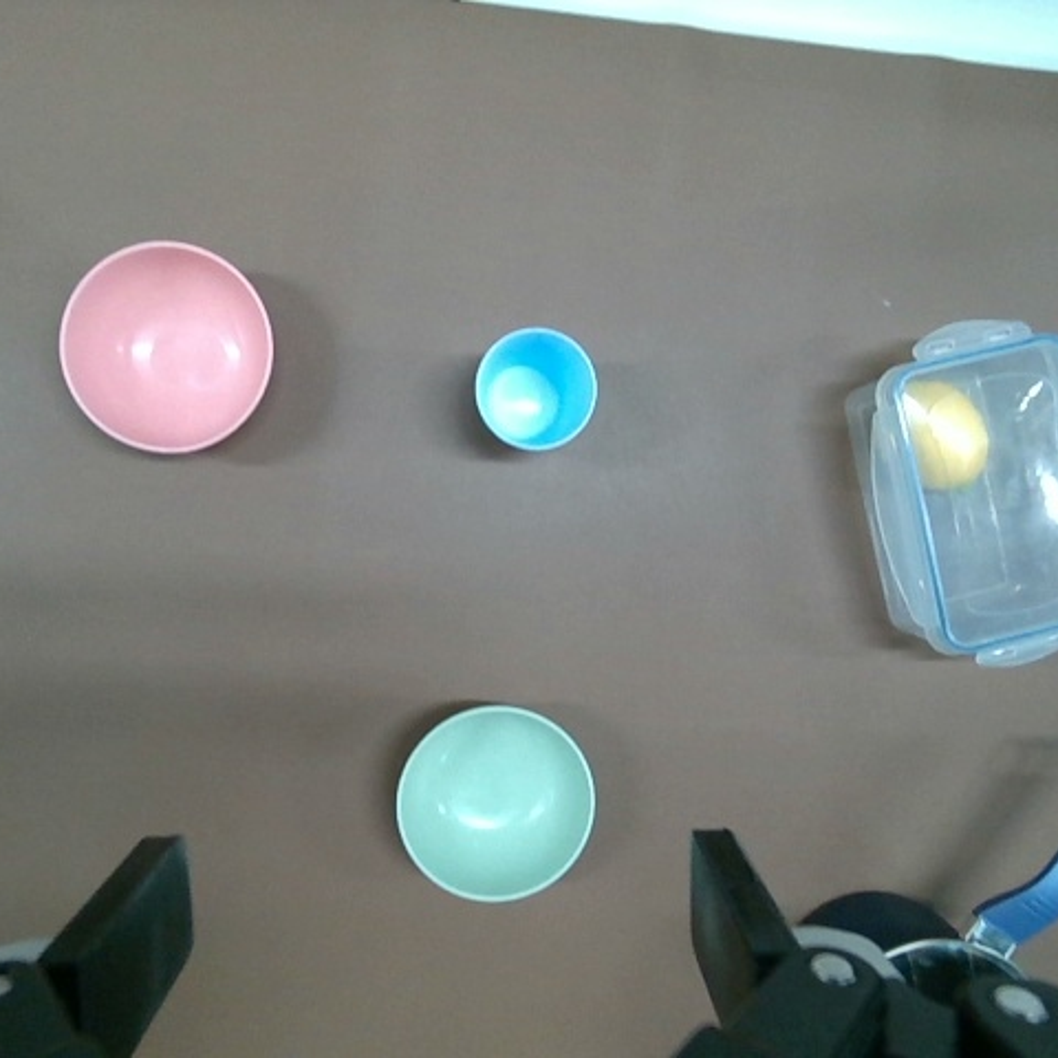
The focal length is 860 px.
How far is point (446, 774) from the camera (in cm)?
61.7
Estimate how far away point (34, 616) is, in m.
0.60
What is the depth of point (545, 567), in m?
0.63
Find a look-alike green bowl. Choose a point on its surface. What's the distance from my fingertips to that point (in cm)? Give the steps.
Where the fingertips would meet: pixel (442, 843), depth ≈ 16.4 cm
Look-alike green bowl: pixel (494, 805), depth ≈ 62.5 cm
Ahead = object depth − fingertip depth = 62.5 − 16.4 = 46.1 cm
Right of the fingertips ≈ 0.8 cm
Down from the fingertips ≈ 14.0 cm
Distance = √(ahead² + right² + down²) = √(46.1² + 0.8² + 14.0²) = 48.2 cm
